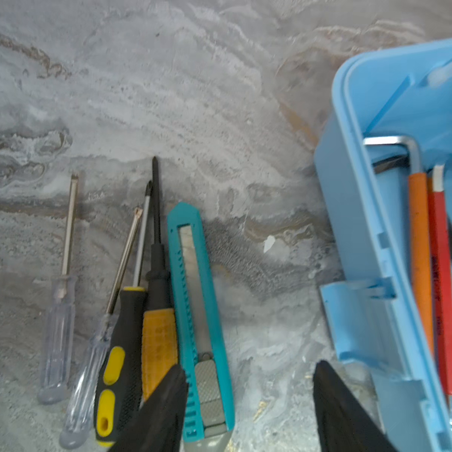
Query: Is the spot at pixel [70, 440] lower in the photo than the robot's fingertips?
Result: yes
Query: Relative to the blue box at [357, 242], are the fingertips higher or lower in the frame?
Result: lower
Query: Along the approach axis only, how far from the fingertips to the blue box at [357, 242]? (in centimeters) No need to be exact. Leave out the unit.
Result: 7
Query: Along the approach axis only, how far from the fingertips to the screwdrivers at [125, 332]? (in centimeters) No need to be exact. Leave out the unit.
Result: 6
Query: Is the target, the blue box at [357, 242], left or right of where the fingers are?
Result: right
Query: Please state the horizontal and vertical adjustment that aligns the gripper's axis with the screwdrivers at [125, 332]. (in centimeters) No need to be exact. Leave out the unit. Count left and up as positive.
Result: (+8, -4)
